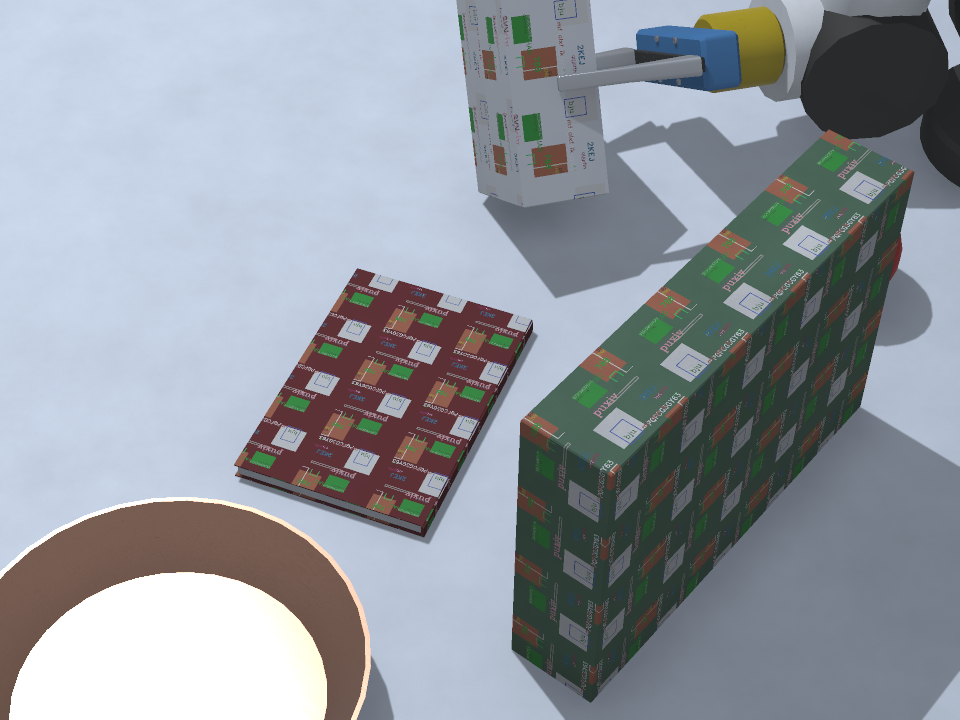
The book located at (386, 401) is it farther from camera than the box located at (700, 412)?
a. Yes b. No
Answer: a.
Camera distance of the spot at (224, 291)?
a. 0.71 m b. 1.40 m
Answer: b.
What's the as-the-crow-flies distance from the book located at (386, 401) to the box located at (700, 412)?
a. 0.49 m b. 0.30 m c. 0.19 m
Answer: b.
